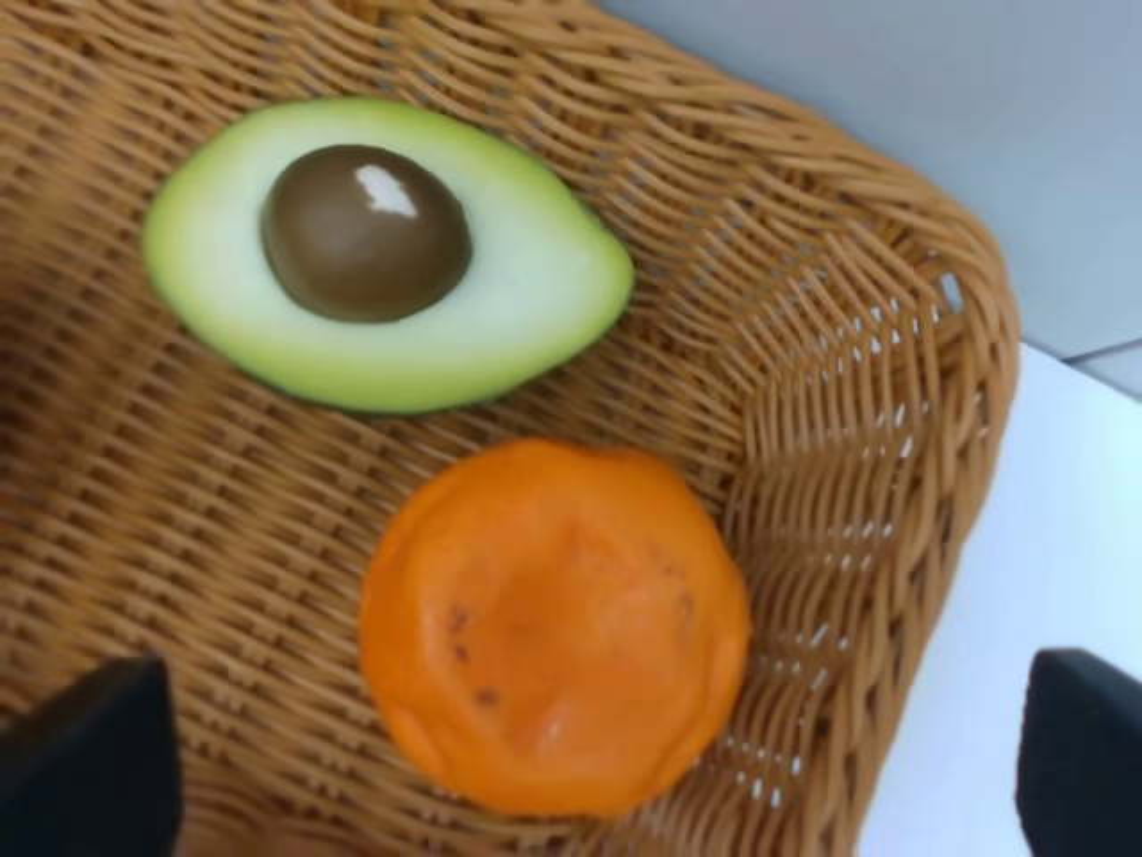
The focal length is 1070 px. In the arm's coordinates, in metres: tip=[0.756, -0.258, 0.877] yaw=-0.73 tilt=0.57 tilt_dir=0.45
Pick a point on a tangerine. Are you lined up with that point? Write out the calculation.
Tangerine: at (552, 625)
Going straight down, the gripper lands at: (505, 667)
Error right in the image ≈ 0.008 m
Error up in the image ≈ 0.007 m
Image right, in the arm's axes = (cos(yaw), sin(yaw)) = (cos(-0.73), sin(-0.73)) = (0.745, -0.667)
Image up, in the arm's axes = (-sin(yaw), cos(yaw)) = (0.667, 0.745)
Move = error right × image right + error up × image up = 0.008 × (0.745, -0.667) + 0.007 × (0.667, 0.745) = (0.011, 0.000) m
Goal = tip + move = (0.756, -0.258) + (0.011, 0.000) = (0.767, -0.258) m
Distance to move = √(0.011² + 0.000²) = 0.011 m
Lined up (within 0.02 m)? 0.011 < 0.02, so yes
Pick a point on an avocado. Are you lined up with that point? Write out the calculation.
Avocado: at (386, 252)
Going straight down, the gripper lands at: (505, 667)
Error right in the image ≈ -0.021 m
Error up in the image ≈ 0.075 m
Image right, in the arm's axes = (cos(yaw), sin(yaw)) = (cos(-0.73), sin(-0.73)) = (0.745, -0.667)
Image up, in the arm's axes = (-sin(yaw), cos(yaw)) = (0.667, 0.745)
Move = error right × image right + error up × image up = -0.021 × (0.745, -0.667) + 0.075 × (0.667, 0.745) = (0.034, 0.070) m
Goal = tip + move = (0.756, -0.258) + (0.034, 0.070) = (0.790, -0.188) m
Distance to move = √(0.034² + 0.070²) = 0.078 m
Lined up (within 0.02 m)? 0.078 ≥ 0.02, so no
